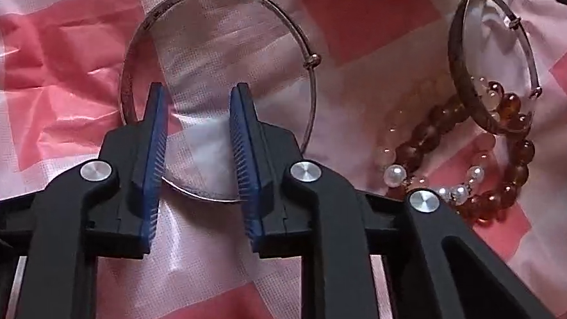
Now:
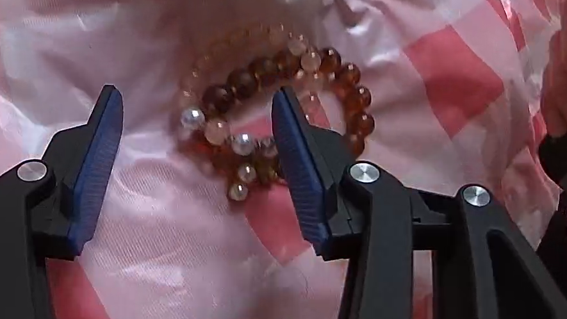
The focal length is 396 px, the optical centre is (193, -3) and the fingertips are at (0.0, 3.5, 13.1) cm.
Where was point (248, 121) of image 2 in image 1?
[430, 172]
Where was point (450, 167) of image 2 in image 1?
out of view
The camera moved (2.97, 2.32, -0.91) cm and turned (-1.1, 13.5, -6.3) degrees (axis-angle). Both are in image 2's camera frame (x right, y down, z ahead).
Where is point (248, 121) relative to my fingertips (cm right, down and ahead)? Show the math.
Match in image 1: (430, 172)
Lens distortion: too large to triangulate
Depth: about 13.9 cm
Right of the camera: about 2.0 cm
Down from the camera: about 4.5 cm
From the fingertips = (right, down, depth) - fingertips = (2.0, 4.5, 13.9) - (0.0, 3.5, 13.1) = (2.0, 1.0, 0.8) cm
Between the fingers? maybe
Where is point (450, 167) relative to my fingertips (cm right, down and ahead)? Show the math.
Match in image 1: out of view, so can't triangulate
Depth: about 15.0 cm
Right of the camera: about 12.5 cm
Down from the camera: about 8.3 cm
From the fingertips = (right, down, depth) - fingertips = (12.5, 8.3, 15.0) - (0.0, 3.5, 13.1) = (12.5, 4.8, 1.9) cm
Between the fingers? no
